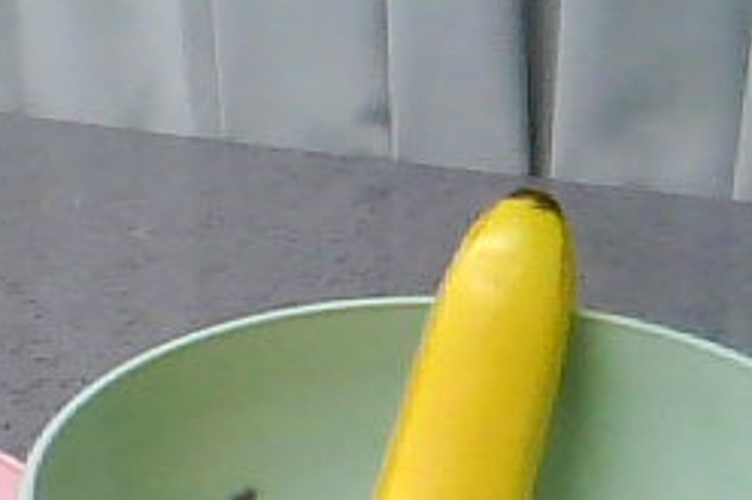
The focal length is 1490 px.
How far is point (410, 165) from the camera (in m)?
0.881
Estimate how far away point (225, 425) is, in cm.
43.1
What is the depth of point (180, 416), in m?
0.422
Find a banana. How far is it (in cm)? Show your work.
Pixel: (474, 425)
Endpoints: (393, 437), (534, 471)
Apparent size = sqrt((534 - 393)^2 + (471 - 437)^2) = 145 px
Actual size ≈ 3.8 cm
Distance from the camera = focal length * actual size / apparent size = 1490 * 3.8 / 145 = 39.0 cm
